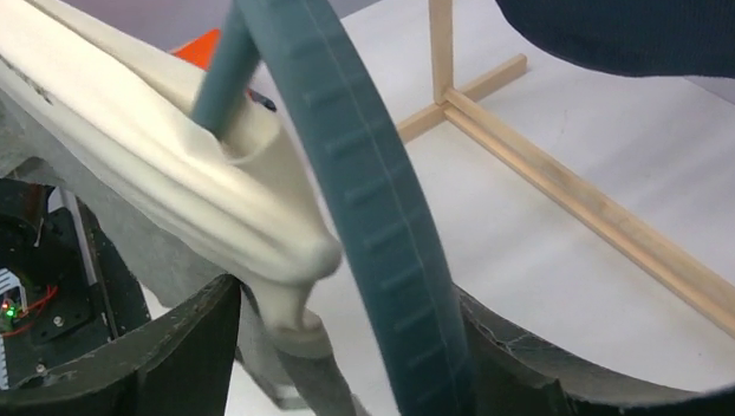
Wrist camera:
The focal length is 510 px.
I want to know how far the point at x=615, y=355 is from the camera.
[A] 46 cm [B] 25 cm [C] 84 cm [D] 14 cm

A

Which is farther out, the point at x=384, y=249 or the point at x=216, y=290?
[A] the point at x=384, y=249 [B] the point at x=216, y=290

B

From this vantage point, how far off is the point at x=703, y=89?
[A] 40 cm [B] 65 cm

B

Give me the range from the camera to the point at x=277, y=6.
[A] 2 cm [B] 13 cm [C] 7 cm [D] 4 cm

C

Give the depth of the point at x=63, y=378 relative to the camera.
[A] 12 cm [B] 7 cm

B

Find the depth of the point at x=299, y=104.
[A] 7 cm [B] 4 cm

A

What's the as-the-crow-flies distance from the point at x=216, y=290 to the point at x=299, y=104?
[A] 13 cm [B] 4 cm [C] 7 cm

C

